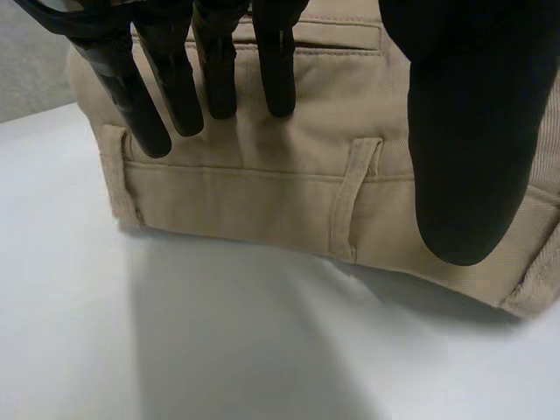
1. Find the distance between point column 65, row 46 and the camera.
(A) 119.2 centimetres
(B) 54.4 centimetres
B
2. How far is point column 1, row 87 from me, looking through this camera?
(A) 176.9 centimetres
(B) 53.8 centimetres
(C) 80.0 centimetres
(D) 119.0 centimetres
B
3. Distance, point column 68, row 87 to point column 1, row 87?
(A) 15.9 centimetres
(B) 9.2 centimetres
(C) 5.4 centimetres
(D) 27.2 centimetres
B
